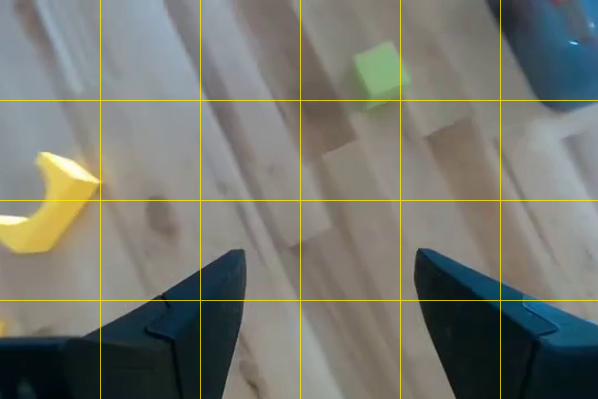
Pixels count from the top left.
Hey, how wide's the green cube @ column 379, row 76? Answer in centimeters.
about 3.1 centimetres
